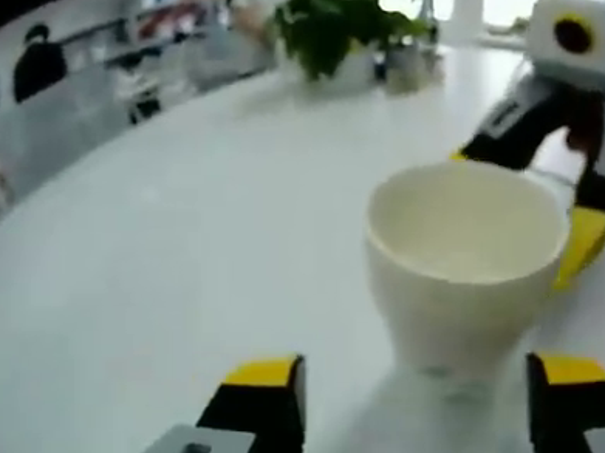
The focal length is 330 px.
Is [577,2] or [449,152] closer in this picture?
[577,2]

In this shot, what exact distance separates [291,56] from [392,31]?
0.827 ft

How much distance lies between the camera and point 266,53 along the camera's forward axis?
1.306 metres

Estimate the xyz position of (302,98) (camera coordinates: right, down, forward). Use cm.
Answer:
(-1.3, -30.8, 76.5)

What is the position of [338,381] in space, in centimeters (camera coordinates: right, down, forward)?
(1.6, 9.1, 18.0)

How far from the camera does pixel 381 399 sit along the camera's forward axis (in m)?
0.163

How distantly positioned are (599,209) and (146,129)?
3.285 feet

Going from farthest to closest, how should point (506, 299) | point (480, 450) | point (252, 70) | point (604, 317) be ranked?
point (252, 70)
point (604, 317)
point (480, 450)
point (506, 299)

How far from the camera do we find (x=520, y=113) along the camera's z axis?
164 millimetres

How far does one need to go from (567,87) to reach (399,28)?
1.868 ft

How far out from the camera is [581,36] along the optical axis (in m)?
0.106

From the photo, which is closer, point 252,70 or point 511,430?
point 511,430

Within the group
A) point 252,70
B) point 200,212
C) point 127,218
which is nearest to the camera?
point 200,212

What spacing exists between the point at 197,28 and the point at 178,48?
2.559 m

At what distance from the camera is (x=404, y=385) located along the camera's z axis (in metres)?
0.166

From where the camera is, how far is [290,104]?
28.54 inches

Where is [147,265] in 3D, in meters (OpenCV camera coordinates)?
(-0.165, 0.039, 0.315)

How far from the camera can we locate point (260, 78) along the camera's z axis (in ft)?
3.887

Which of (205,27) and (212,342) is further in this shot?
(205,27)

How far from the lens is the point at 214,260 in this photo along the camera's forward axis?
0.982ft

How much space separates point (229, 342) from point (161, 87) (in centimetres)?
266.1

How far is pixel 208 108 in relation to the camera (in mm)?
879

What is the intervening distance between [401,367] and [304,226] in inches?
6.73
